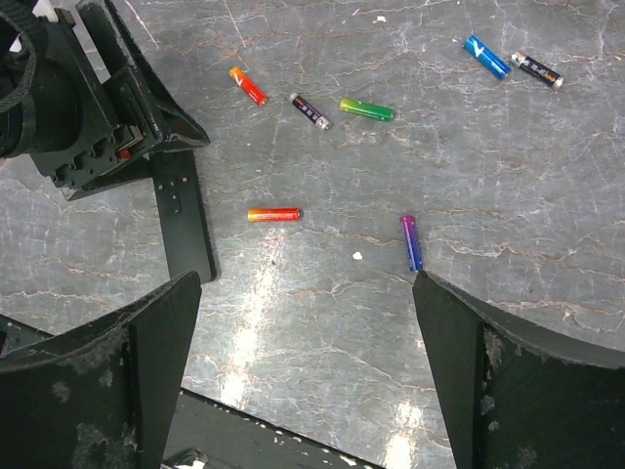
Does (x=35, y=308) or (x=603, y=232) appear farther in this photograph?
(x=35, y=308)

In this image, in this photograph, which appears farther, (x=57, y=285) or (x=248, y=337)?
(x=57, y=285)

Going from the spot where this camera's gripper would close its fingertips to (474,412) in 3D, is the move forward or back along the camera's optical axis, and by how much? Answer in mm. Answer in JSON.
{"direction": "back", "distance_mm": 51}

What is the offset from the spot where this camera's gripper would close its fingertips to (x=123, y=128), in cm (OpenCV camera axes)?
(-11.4, -8.4, 8.5)

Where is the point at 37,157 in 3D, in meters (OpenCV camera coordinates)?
(-0.183, -0.052, 0.252)

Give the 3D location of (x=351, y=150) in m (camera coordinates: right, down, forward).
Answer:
(0.033, -0.070, 0.317)

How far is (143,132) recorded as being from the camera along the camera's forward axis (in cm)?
24.3

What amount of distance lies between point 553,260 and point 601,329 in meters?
0.057

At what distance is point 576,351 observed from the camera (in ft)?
0.245

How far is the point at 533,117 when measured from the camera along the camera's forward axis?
292mm

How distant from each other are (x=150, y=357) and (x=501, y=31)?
0.341 metres

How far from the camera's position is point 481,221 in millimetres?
292

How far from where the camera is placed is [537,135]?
0.290 metres

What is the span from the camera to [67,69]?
0.226 meters

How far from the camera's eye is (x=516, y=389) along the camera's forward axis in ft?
0.259

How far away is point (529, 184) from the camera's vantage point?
288 millimetres

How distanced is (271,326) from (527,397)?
25.6 centimetres

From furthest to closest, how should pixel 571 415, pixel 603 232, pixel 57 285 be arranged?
pixel 57 285, pixel 603 232, pixel 571 415

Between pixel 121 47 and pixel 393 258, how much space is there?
0.238 m

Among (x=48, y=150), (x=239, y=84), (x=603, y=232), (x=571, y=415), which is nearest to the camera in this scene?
(x=571, y=415)

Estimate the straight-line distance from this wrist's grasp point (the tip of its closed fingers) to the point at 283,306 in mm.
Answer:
172

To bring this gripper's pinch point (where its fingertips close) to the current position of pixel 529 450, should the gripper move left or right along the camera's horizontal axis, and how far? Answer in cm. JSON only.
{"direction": "right", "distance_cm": 4.6}

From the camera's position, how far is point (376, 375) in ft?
0.969

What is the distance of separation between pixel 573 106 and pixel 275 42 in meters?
0.249

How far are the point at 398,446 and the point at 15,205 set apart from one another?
1.374 ft

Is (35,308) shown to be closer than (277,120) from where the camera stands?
No

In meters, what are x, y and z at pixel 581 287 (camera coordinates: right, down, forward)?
(0.197, 0.038, 0.274)
